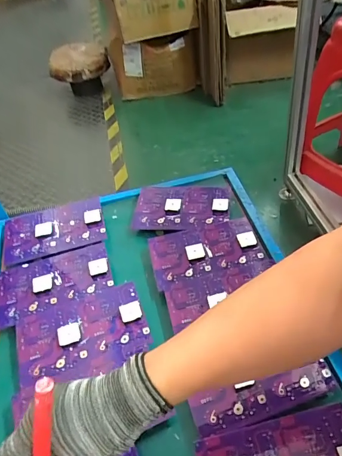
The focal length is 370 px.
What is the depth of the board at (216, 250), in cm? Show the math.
Edge pixels: (153, 271), (258, 239)
Actual size ≈ 20.5 cm
Apparent size = √((258 - 153)² + (271 - 239)²) = 110 px
Depth = focal length · actual size / apparent size = 370 · 20.5 / 110 = 69.0 cm
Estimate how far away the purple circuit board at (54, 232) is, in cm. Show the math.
Edge pixels: (3, 244), (103, 218)
Actual size ≈ 21.3 cm
Apparent size = √((103 - 3)² + (244 - 218)²) = 103 px
Depth = focal length · actual size / apparent size = 370 · 21.3 / 103 = 76.5 cm
